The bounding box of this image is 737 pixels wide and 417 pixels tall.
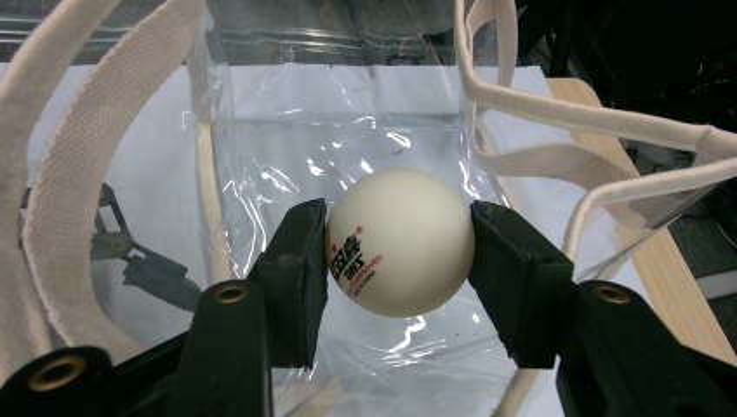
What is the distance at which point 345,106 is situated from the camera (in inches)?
12.84

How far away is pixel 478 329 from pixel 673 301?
23.5 centimetres

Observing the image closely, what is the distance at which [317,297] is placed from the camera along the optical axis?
8.3 centimetres

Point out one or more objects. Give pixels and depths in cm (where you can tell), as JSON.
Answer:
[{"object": "white ball", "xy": [400, 240], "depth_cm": 8.2}, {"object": "clear bag", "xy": [348, 138]}]

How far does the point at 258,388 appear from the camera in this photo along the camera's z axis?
0.158ft

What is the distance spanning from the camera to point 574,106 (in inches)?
5.48

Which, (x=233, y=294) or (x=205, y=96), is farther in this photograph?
(x=205, y=96)

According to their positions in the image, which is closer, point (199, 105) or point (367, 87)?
point (199, 105)

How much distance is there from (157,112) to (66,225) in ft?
0.632

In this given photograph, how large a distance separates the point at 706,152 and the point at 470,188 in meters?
0.204

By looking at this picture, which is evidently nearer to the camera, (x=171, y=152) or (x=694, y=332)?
(x=171, y=152)

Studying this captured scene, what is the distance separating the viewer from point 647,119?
0.136 metres

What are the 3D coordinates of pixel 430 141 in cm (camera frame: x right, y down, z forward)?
(5.6, -6.0, 34.2)

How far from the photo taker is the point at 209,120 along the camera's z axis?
268 mm

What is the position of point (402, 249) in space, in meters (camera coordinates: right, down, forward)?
(0.007, 0.009, 0.081)

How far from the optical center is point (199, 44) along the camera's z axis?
156mm

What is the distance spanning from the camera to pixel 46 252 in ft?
0.341

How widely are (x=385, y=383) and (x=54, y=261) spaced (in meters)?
0.203
